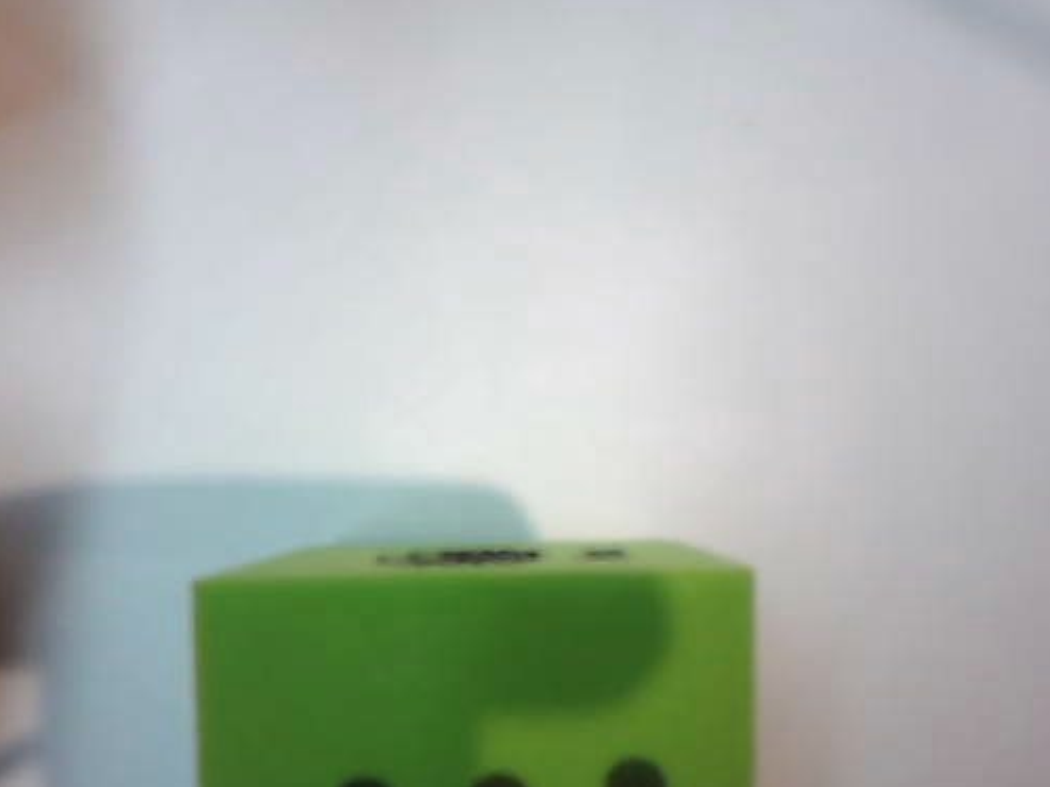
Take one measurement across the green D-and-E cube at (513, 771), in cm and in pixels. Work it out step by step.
True size ≈ 4.9 cm
Edge pixels: (200, 771), (750, 771)
Size in the image = 750 − 200 = 550 px
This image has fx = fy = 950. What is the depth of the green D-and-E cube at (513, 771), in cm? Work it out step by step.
Depth = focal length × true size ÷ size in the image = 950 × 4.9 ÷ 550 = 8.5 cm
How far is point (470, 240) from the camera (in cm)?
13.9
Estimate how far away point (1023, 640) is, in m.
0.150
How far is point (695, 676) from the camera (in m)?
0.088
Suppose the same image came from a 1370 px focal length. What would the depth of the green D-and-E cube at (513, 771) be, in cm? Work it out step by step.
Depth = focal length × true size ÷ size in the image = 1370 × 4.9 ÷ 550 = 12.2 cm
